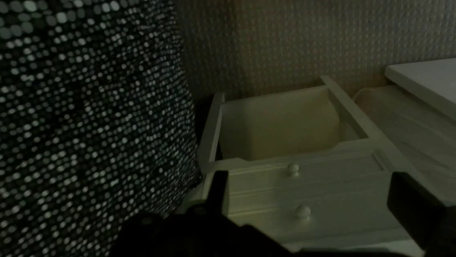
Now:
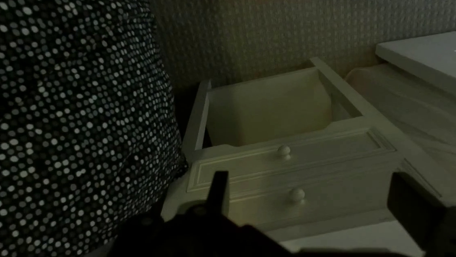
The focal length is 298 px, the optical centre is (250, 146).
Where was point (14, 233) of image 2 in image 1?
[55, 234]
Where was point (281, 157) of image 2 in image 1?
[290, 174]
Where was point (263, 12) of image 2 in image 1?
[278, 31]
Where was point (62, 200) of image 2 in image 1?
[97, 206]
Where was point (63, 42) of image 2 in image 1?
[107, 67]
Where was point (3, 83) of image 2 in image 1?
[56, 102]
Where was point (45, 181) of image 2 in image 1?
[85, 189]
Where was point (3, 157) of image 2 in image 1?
[52, 166]
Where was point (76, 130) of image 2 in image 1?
[113, 145]
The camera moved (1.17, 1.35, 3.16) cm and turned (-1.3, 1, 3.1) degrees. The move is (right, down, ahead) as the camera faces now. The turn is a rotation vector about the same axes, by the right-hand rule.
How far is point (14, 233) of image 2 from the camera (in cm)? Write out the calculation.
Same point in image 1: (55, 234)
Lens distortion: small
Without the rotation = (55, 234) rotated by (1.3, -1, -3.1) degrees = (54, 238)
Disparity in x = 54 − 14 = 40 px
Pixels from centre = 54 − 250 = -196 px
Depth = (focal length × move right − pixels from centre × move ahead) / disparity = (298 × 1.17 − (-196) × 3.16) / 40 = (348.66 − (-619.36)) / 40 = 968.02 / 40 = 24.2 cm
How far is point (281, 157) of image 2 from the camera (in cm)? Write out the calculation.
Same point in image 1: (290, 174)
Lens distortion: small
Without the rotation = (290, 174) rotated by (1.3, -1, -3.1) degrees = (286, 165)
Disparity in y = 165 − 157 = 8 px, too small to triangulate
Estimated depth ≈ 45.3 cm
